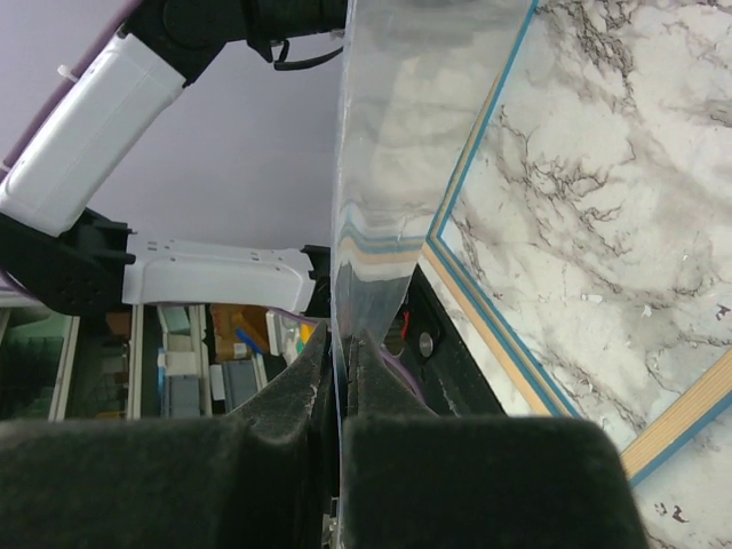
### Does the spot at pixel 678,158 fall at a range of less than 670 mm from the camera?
yes

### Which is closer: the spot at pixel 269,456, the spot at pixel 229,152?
the spot at pixel 269,456

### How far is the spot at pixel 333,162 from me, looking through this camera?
778 mm

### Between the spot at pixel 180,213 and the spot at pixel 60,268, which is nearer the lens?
the spot at pixel 60,268

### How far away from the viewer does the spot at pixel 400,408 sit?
79 mm

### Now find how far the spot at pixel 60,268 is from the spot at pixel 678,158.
487 mm

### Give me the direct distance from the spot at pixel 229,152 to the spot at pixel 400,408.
702 mm

